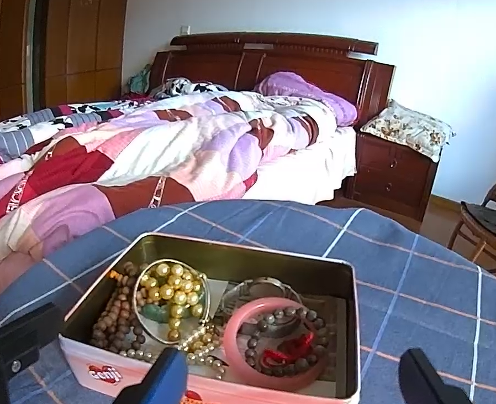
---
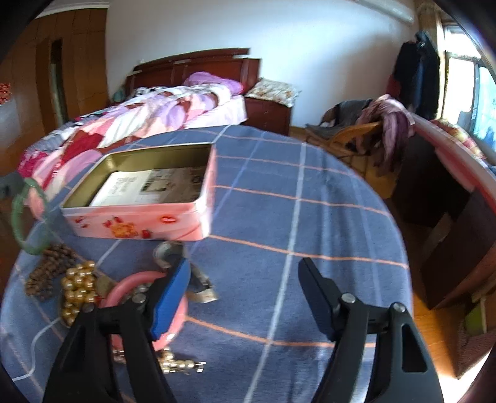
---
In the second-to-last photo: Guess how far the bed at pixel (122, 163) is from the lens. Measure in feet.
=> about 2.7ft
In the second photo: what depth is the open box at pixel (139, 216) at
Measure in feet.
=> about 0.5ft
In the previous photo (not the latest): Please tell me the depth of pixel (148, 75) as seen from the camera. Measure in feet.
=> about 9.6ft
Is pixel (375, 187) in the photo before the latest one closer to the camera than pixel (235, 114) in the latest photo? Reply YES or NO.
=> NO
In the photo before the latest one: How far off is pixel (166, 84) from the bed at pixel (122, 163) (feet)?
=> about 5.8ft
